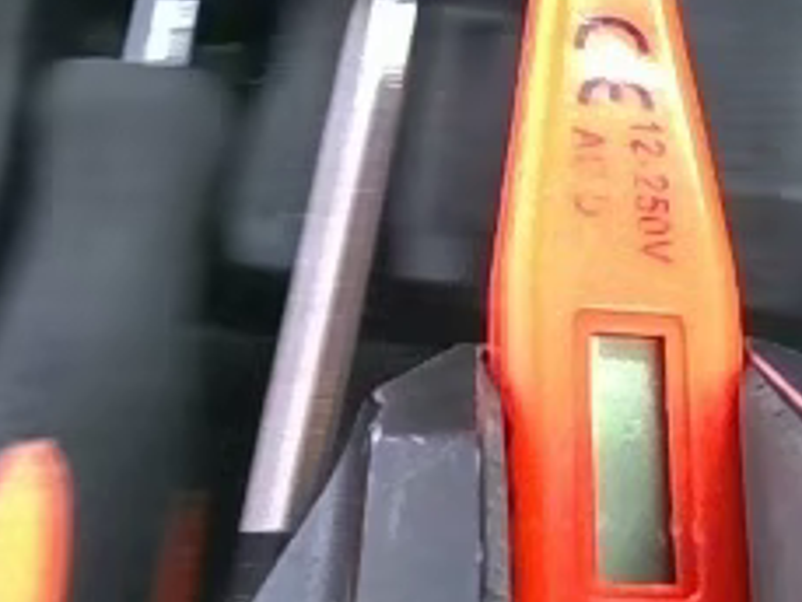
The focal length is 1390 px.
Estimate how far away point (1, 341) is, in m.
0.121
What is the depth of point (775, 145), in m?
0.127
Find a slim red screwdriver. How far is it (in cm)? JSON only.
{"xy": [614, 355], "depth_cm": 9.2}
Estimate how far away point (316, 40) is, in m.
0.138
